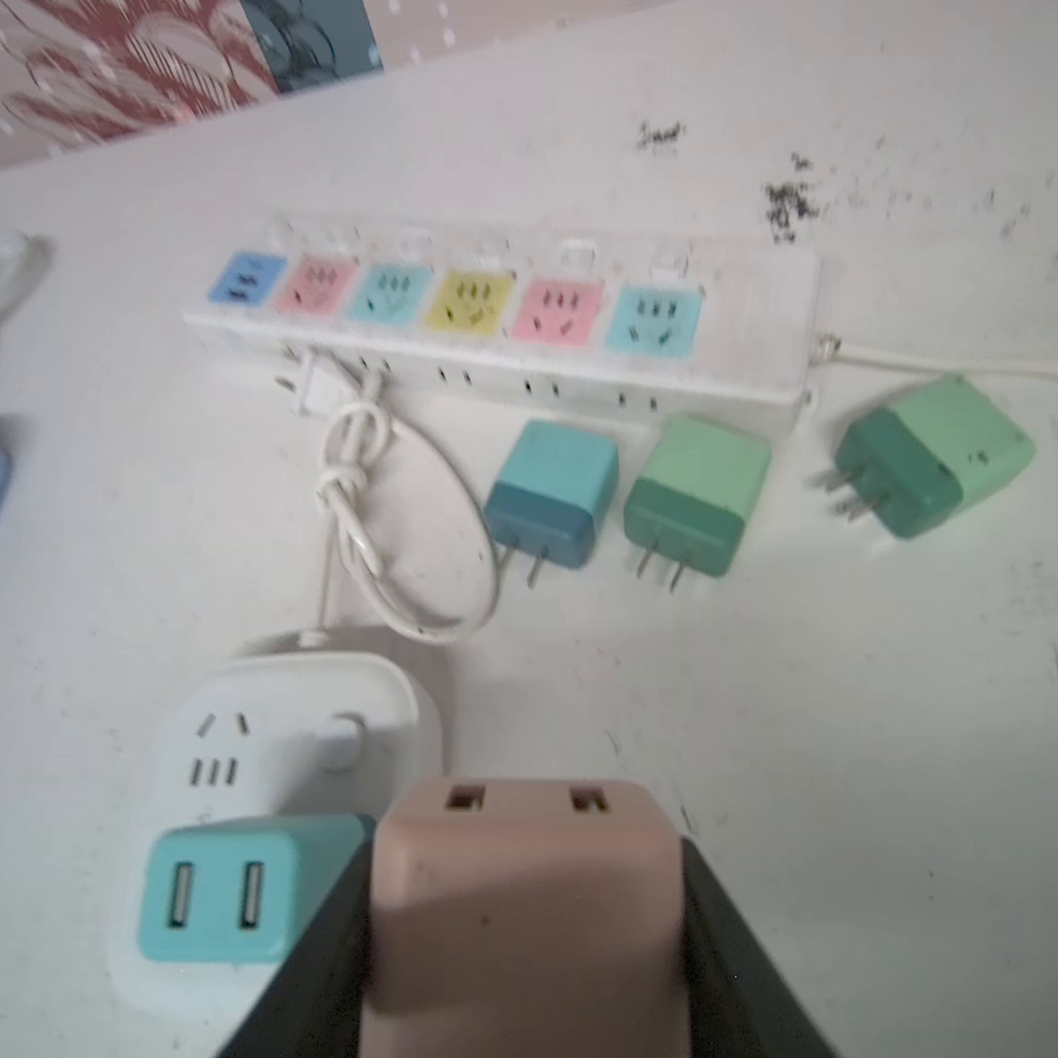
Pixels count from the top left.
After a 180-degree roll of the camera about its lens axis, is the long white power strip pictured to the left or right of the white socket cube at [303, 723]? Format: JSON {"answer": "left"}
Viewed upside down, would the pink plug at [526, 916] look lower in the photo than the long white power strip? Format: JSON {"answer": "no"}
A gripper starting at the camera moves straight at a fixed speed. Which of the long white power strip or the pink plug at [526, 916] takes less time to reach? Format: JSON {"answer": "the pink plug"}
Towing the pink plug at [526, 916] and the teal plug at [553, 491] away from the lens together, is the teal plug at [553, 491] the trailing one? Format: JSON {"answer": "no"}
